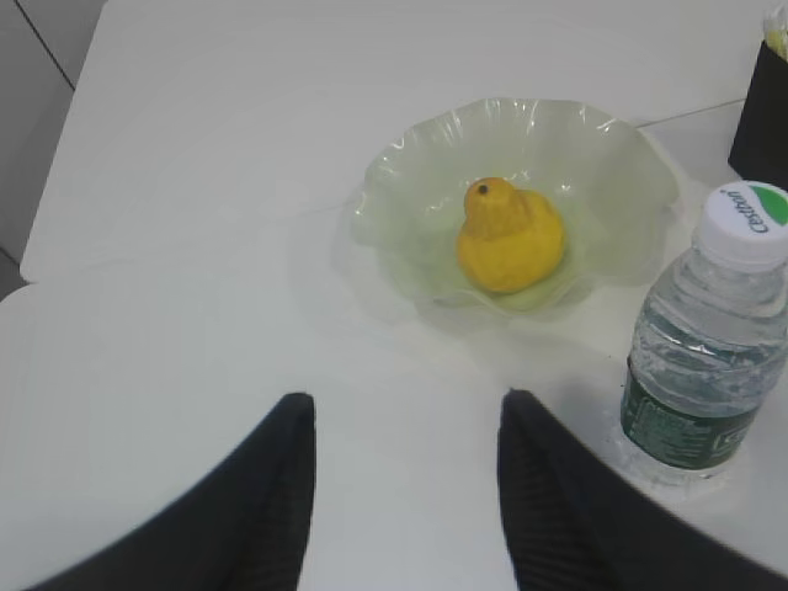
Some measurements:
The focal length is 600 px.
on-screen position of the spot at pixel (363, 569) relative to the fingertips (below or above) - Below.
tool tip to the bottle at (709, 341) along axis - 12.0 cm.
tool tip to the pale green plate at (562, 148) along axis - 38.5 cm.
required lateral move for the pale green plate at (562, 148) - Right.
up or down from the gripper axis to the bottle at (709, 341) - Down.
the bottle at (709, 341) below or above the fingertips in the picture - Above.
